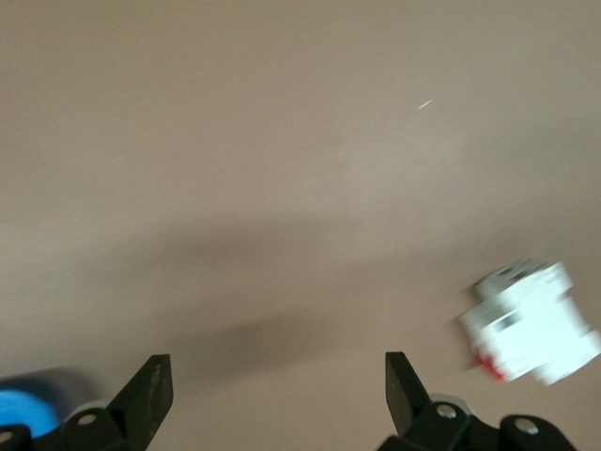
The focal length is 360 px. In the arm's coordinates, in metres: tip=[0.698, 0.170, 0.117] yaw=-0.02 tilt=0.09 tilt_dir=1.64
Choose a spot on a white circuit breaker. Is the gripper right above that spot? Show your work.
White circuit breaker: at (527, 326)
Going straight down, the gripper lands at: (288, 299)
Offset right in the picture ≈ 0.168 m
Offset up in the picture ≈ -0.015 m
Picture right, in the arm's axes = (cos(yaw), sin(yaw)) = (cos(-0.02), sin(-0.02)) = (1.000, -0.020)
Picture up, in the arm's axes = (-sin(yaw), cos(yaw)) = (0.020, 1.000)
Move = offset right · picture right + offset up · picture up = 0.168 · (1.000, -0.020) + (-0.015) · (0.020, 1.000) = (0.168, -0.018) m
Target = tip + move = (0.698, 0.170) + (0.168, -0.018) = (0.866, 0.152) m
Length of the move = √(0.168² + (-0.018)²) = 0.169 m
Lined up (within 0.02 m)? 0.169 ≥ 0.02, so no
